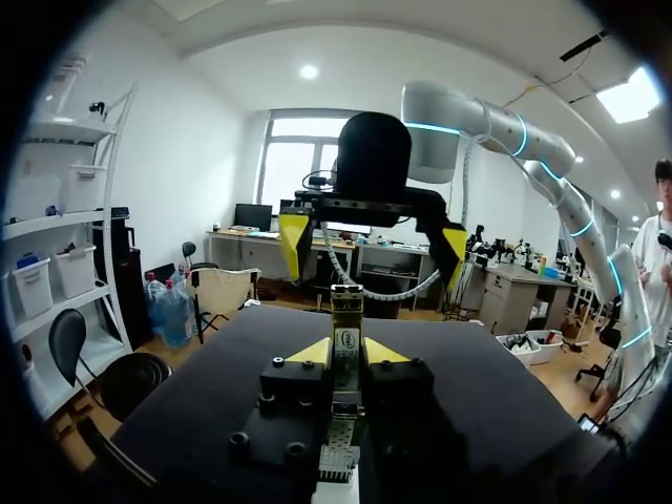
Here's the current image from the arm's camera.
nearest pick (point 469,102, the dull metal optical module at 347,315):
the dull metal optical module at 347,315
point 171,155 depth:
1.5 m
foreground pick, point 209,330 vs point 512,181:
point 209,330
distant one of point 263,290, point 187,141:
point 263,290
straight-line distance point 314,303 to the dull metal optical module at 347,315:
2.6 m
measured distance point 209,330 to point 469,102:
2.1 m
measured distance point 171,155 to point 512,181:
4.3 m
